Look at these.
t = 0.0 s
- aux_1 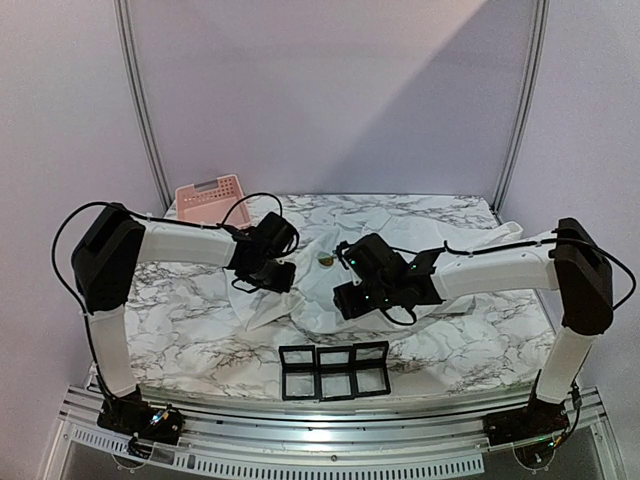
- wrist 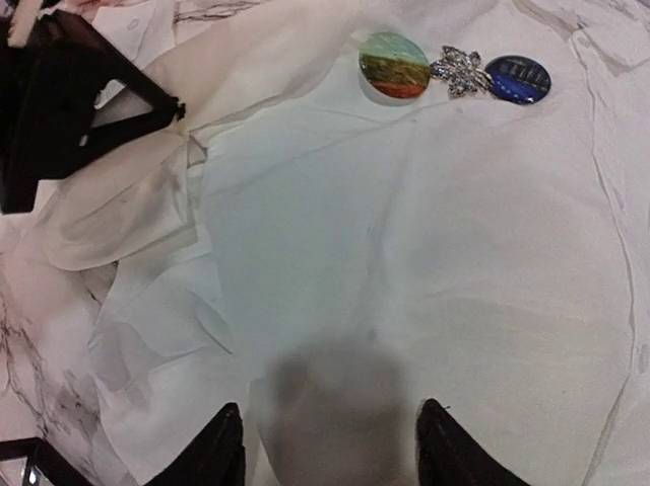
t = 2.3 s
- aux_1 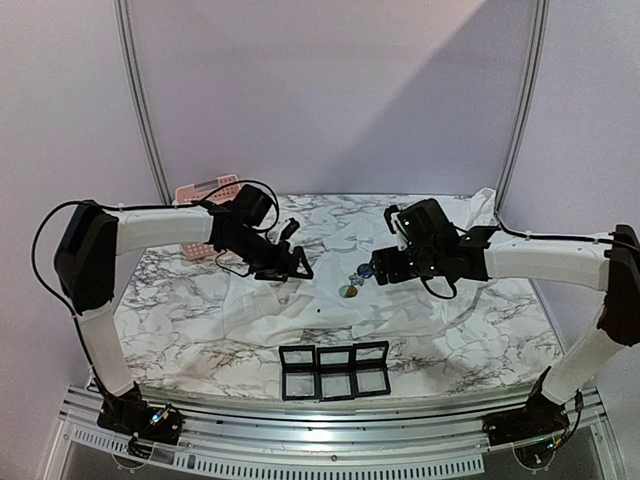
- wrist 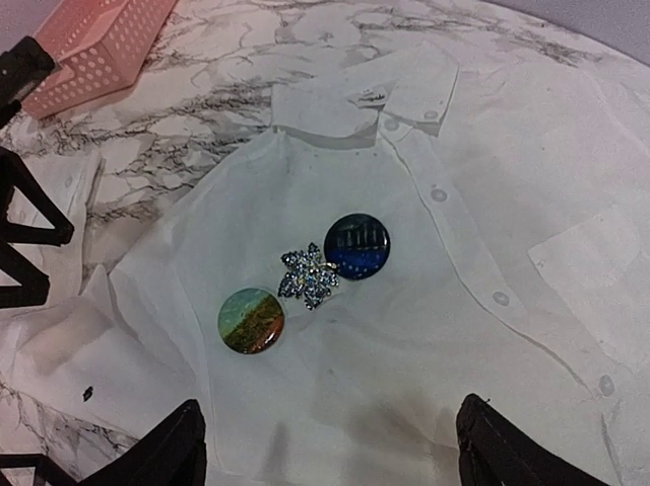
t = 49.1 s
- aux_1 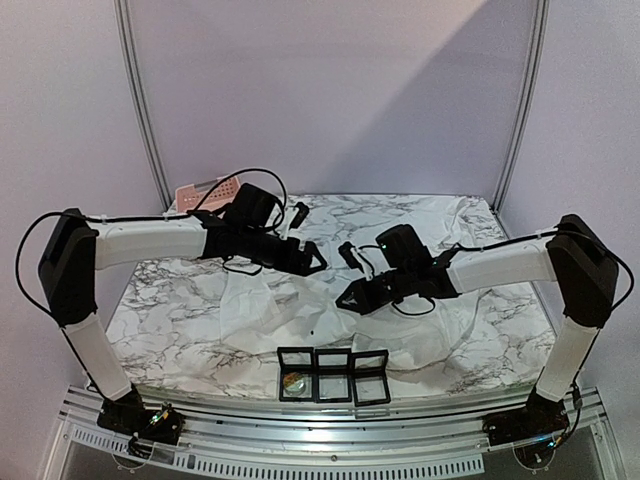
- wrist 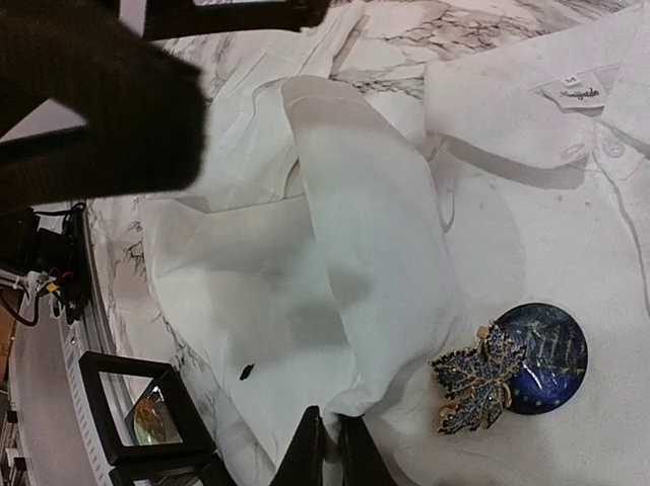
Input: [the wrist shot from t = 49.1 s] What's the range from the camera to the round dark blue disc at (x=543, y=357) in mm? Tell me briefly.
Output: About 106 millimeters.
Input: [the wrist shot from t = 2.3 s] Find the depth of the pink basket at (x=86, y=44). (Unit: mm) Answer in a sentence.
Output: It's roughly 256 millimeters from the lens.
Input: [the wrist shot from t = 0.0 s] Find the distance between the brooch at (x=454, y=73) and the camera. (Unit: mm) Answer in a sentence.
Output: That's 189 millimeters.
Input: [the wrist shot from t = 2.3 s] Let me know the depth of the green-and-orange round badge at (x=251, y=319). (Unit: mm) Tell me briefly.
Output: Somewhere near 216 millimeters.
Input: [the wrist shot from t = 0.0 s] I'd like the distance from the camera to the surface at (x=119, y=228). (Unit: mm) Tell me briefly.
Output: 163 millimeters, roughly.
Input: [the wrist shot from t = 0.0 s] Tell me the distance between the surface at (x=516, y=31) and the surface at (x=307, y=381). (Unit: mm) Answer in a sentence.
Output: My estimate is 277 millimeters.
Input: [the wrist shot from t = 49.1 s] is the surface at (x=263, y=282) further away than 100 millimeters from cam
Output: yes
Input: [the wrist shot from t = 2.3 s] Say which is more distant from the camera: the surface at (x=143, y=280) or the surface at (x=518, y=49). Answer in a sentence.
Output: I'd go with the surface at (x=518, y=49).
